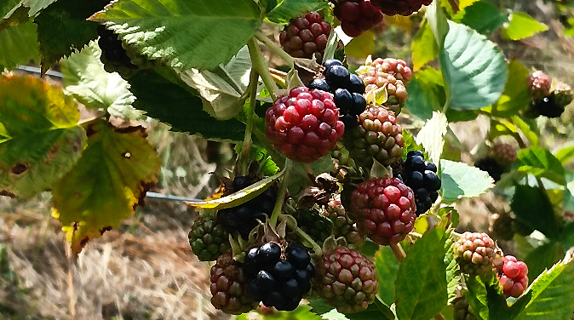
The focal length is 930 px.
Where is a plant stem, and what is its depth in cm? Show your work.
Pixel: (249, 123)
Endpoints: (243, 174), (255, 71)
Apparent span = sqrt((255 - 243)^2 + (174 - 71)^2) = 104 px
Real span ≈ 3.2 cm
Distance = focal length * real span / apparent span = 930 * 3.2 / 104 = 28.6 cm
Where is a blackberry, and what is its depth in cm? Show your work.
Pixel: (304, 124)
Endpoints: (266, 124), (344, 125)
Apparent span = sqrt((344 - 266)^2 + (125 - 124)^2) = 78 px
Real span ≈ 2.2 cm
Distance = focal length * real span / apparent span = 930 * 2.2 / 78 = 26.2 cm
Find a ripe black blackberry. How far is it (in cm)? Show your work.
Pixel: (278, 275)
Endpoints: (243, 263), (310, 286)
Apparent span = sqrt((310 - 243)^2 + (286 - 263)^2) = 71 px
Real span ≈ 2.0 cm
Distance = focal length * real span / apparent span = 930 * 2.0 / 71 = 26.2 cm
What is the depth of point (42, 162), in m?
0.378
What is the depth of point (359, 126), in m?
0.275
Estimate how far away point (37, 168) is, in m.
0.375
